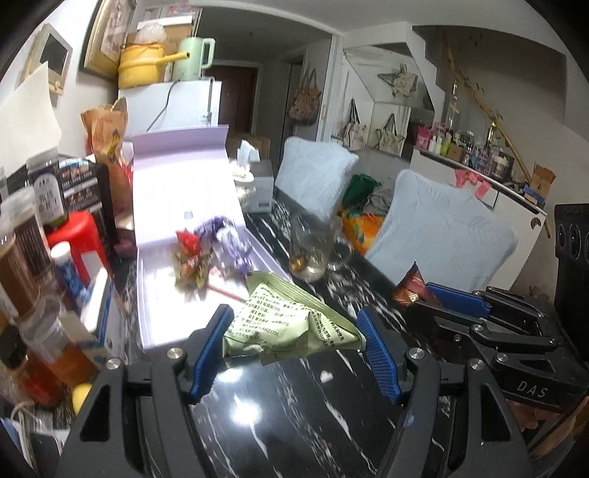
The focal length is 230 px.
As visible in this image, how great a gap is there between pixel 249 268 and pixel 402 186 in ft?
1.873

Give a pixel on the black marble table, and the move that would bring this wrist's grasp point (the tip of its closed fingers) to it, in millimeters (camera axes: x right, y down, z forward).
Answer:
(295, 423), offset (2, 166, 73)

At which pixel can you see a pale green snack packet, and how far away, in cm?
[287,324], 9.8 cm

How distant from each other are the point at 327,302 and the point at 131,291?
35.8 cm

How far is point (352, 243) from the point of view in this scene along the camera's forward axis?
1635 mm

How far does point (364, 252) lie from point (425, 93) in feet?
7.895

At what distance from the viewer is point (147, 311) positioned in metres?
0.284

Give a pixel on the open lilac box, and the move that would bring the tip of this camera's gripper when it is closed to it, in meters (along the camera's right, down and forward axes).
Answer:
(155, 324), offset (-0.209, 0.079, 0.152)

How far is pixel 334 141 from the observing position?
1.981 meters

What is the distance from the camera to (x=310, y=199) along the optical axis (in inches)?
34.12

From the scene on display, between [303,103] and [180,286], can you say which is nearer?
[180,286]

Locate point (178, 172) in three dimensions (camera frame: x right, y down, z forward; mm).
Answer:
(-246, -164, 420)

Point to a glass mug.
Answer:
[313, 246]

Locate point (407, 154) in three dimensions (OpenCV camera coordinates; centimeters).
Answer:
(143.5, -118.4, 240.5)

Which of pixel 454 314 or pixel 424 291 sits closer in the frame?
pixel 454 314

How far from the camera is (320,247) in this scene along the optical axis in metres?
0.383

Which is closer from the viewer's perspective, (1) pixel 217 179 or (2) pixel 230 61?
(1) pixel 217 179

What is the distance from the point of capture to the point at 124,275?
0.355 m

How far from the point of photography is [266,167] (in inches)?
23.23

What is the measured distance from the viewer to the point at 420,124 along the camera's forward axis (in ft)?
6.920

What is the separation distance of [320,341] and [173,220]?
390mm
